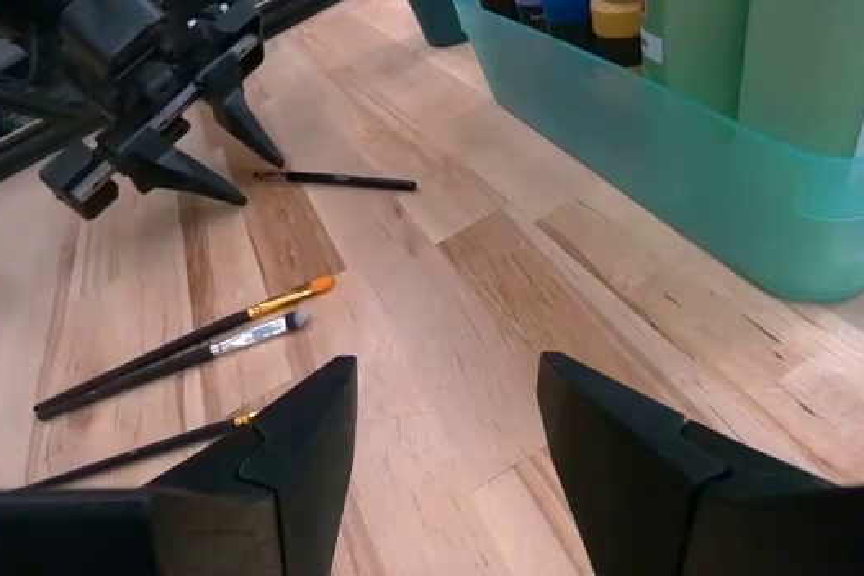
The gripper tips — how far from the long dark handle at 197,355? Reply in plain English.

The straight-line distance between the gripper tips and the long dark handle at 197,355 is 19.5 cm.

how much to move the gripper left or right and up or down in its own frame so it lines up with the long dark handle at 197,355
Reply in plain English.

The alignment correction needed for the long dark handle at 197,355 in the end effector's frame is 11.6 cm to the left and 7.2 cm down.

